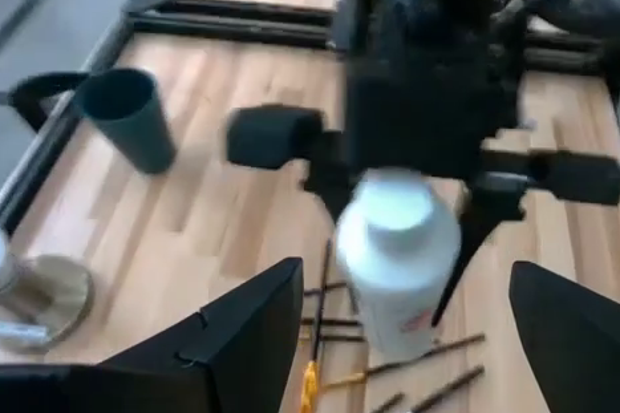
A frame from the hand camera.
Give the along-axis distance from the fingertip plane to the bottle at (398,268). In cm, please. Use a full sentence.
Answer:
Moving straight along its axis, the tool tip reaches the level of the bottle at (398,268) after 4.5 centimetres.
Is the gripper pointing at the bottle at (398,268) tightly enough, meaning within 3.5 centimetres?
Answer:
Yes.
